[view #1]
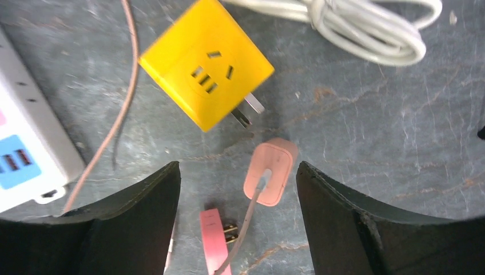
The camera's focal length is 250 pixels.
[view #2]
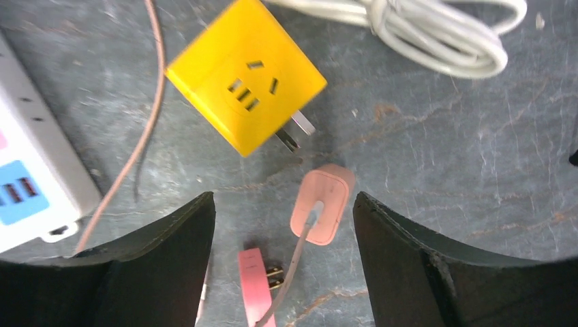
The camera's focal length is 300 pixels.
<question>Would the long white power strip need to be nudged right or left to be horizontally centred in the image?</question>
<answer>right</answer>
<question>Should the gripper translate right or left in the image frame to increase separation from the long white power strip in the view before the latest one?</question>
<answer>right</answer>
